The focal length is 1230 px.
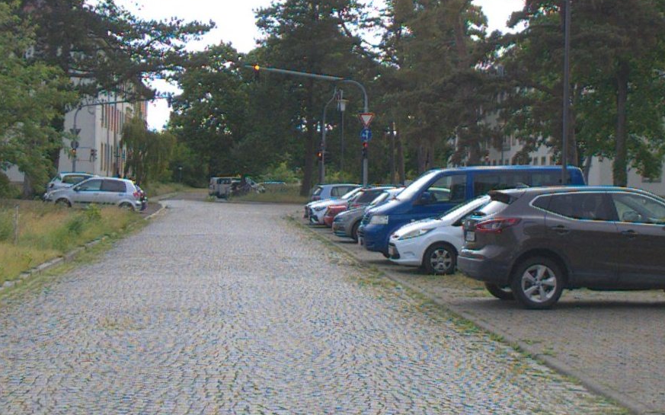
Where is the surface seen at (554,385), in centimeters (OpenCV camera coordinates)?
(182, 139, 1032)

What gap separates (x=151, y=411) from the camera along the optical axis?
26.9 ft

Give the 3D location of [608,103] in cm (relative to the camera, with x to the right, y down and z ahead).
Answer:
(1375, -499, 6248)

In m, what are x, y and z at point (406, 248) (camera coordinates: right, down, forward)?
(1.37, 0.72, 23.07)

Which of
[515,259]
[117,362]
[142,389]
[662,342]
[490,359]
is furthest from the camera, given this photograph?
[515,259]

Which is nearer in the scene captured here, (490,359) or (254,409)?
(254,409)

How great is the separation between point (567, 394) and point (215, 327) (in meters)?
4.45

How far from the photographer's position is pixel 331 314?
571 inches

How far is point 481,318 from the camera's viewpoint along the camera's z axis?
1516 cm

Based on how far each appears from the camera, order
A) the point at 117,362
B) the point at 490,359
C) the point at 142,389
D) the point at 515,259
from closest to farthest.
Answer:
the point at 142,389 → the point at 117,362 → the point at 490,359 → the point at 515,259

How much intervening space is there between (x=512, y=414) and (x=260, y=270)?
44.4 feet

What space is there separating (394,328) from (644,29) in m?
40.5

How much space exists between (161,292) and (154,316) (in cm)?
269

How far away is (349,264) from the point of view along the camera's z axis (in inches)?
985

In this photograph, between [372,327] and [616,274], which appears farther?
[616,274]

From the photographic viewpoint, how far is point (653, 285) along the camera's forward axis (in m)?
16.9

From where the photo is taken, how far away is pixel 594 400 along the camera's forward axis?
31.7 ft

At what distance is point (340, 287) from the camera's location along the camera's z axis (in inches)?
739

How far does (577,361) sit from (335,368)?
259cm

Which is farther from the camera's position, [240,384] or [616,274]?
[616,274]

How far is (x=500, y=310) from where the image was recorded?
644 inches

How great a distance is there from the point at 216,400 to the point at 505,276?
8654mm

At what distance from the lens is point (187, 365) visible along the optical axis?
10160mm
